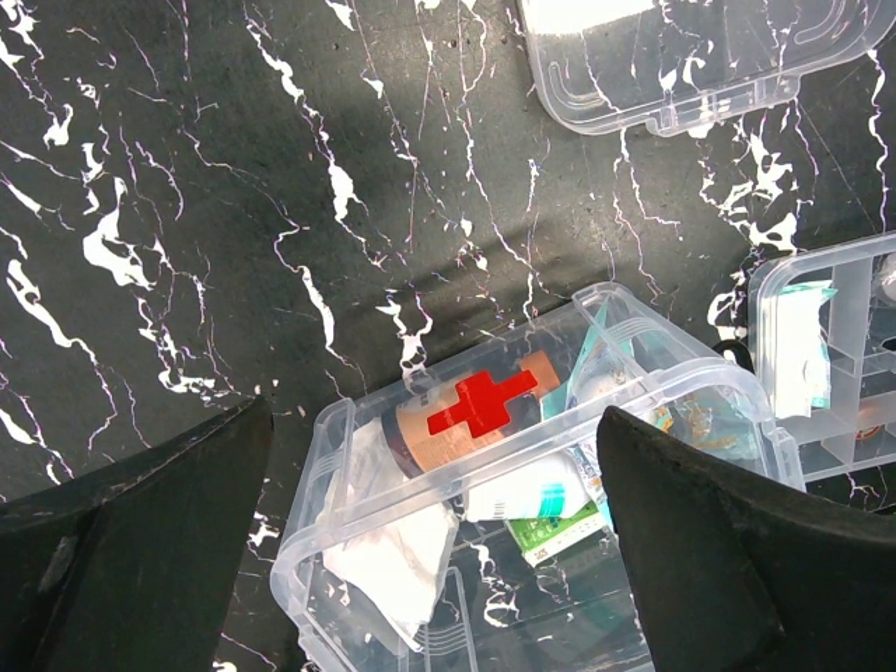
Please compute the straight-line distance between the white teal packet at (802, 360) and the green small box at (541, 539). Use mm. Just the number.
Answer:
191
